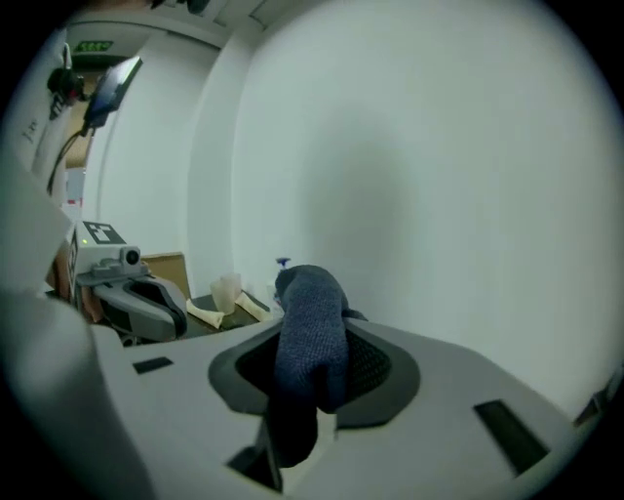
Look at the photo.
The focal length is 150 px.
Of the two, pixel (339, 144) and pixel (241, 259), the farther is pixel (241, 259).
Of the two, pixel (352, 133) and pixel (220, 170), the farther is pixel (220, 170).
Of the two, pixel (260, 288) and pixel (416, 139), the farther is pixel (260, 288).
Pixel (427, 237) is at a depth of 19.7 centimeters.
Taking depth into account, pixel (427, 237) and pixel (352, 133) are 25.0 centimeters apart.
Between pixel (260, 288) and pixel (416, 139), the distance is 62.1 centimeters.
